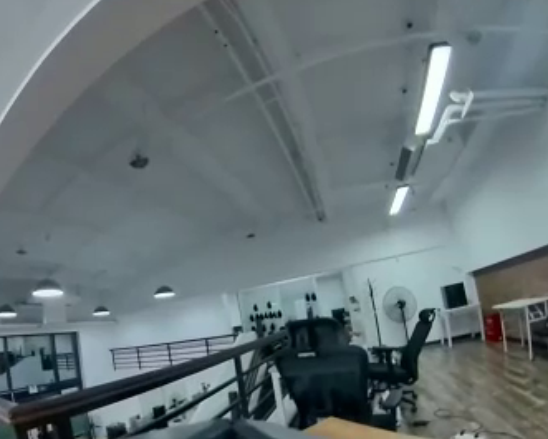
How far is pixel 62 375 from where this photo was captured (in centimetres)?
368.8

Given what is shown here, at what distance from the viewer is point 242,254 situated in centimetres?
555.0

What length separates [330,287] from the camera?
5315 mm

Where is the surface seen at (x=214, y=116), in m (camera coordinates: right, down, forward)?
(-0.653, -1.217, 2.909)

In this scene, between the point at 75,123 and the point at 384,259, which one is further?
the point at 384,259

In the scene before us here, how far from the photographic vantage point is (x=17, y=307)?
3.704 metres

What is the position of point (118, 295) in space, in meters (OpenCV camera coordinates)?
(-3.797, 1.698, 5.156)

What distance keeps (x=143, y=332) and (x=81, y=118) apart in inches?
182.47

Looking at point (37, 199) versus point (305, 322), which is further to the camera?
point (37, 199)

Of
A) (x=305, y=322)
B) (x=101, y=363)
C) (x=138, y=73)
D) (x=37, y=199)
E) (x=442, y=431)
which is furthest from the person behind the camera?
(x=101, y=363)

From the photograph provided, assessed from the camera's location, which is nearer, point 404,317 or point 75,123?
point 75,123

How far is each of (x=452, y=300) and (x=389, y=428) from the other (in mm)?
4860

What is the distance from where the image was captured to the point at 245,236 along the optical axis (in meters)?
5.700

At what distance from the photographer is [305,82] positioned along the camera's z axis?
2.739m

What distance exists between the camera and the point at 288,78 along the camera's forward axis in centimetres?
250.5

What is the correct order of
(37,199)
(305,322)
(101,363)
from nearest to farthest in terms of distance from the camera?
(305,322), (37,199), (101,363)

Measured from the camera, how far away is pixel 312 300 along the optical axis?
201.89 inches

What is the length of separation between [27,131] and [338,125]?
333.8 cm

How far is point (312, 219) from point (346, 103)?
3036 millimetres

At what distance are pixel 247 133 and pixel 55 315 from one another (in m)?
5.554

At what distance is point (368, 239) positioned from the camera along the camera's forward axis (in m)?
5.593

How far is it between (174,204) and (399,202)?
13.719 feet

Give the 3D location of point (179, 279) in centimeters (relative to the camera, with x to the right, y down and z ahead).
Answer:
(-217.6, 131.5, 537.9)
